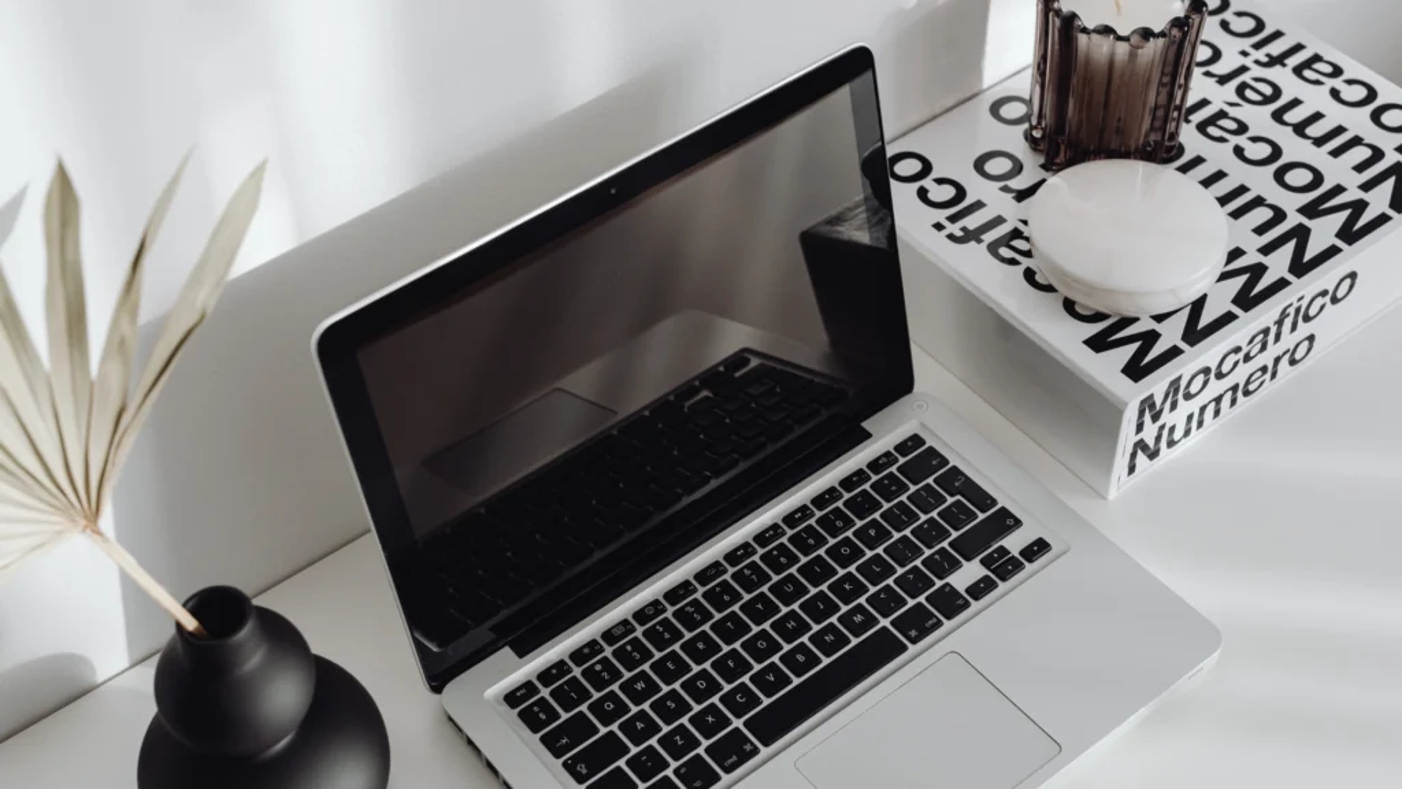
measured depth of the black screen bezel (millimeters): 1057
the spacebar key at column 824, row 686 to the laptop screen at column 627, row 371 straight line (millimeters): 178
depth to pixel column 937, row 421 (millimeters): 1209
